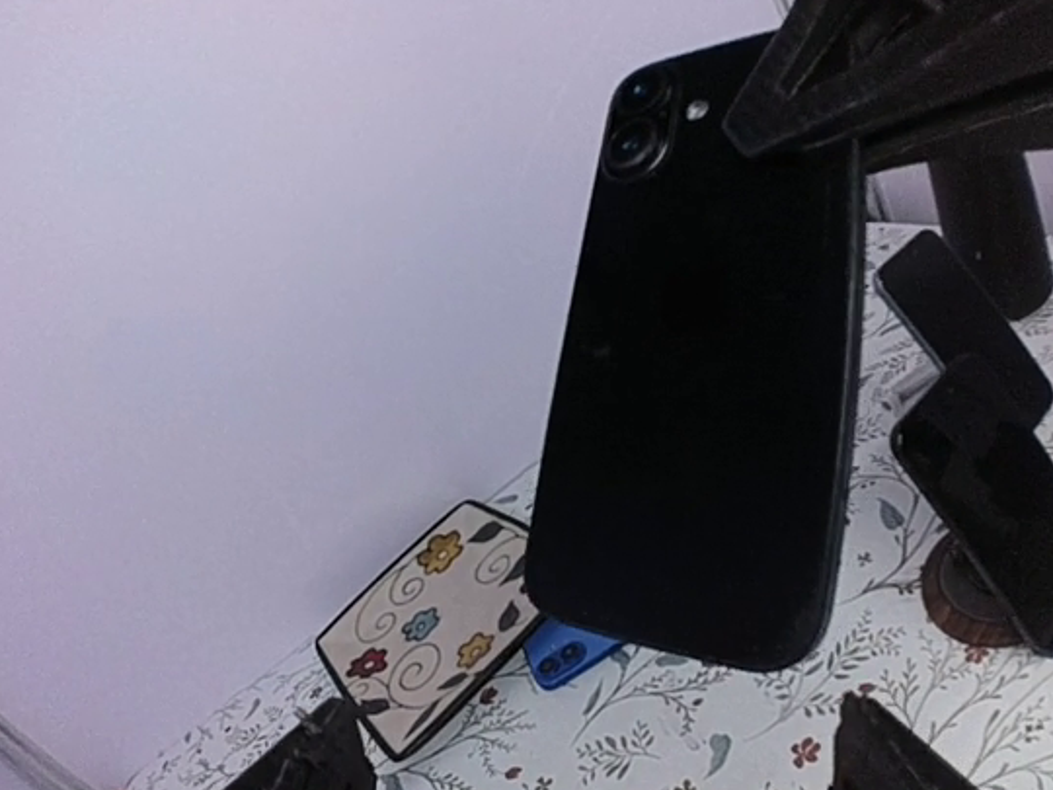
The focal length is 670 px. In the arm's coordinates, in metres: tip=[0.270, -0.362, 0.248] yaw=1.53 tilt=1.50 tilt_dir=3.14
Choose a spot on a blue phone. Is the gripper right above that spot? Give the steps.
Blue phone: at (560, 652)
Going straight down, the gripper lands: below the image
Gap right in the image: about -0.138 m
Gap up in the image: about 0.234 m
Image right, in the arm's axes = (cos(yaw), sin(yaw)) = (cos(1.53), sin(1.53)) = (0.041, 0.999)
Image up, in the arm's axes = (-sin(yaw), cos(yaw)) = (-0.999, 0.041)
Move = gap right * image right + gap up * image up = -0.138 * (0.041, 0.999) + 0.234 * (-0.999, 0.041) = (-0.239, -0.128) m
Target = tip + move = (0.270, -0.362) + (-0.239, -0.128) = (0.031, -0.490) m
Length of the move = sqrt((-0.239)^2 + (-0.128)^2) = 0.271 m
Lined up (within 0.02 m)? 0.271 >= 0.02, so no
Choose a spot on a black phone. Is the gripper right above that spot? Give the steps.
Black phone: at (687, 527)
Going straight down, the gripper lands: below the image
Gap right in the image: about 0.018 m
Gap up in the image: about 0.042 m
Image right, in the arm's axes = (cos(yaw), sin(yaw)) = (cos(1.53), sin(1.53)) = (0.041, 0.999)
Image up, in the arm's axes = (-sin(yaw), cos(yaw)) = (-0.999, 0.041)
Move = gap right * image right + gap up * image up = 0.018 * (0.041, 0.999) + 0.042 * (-0.999, 0.041) = (-0.041, 0.020) m
Target = tip + move = (0.270, -0.362) + (-0.041, 0.020) = (0.229, -0.342) m
Length of the move = sqrt((-0.041)^2 + 0.020^2) = 0.046 m
Lined up (within 0.02 m)? 0.046 >= 0.02, so no
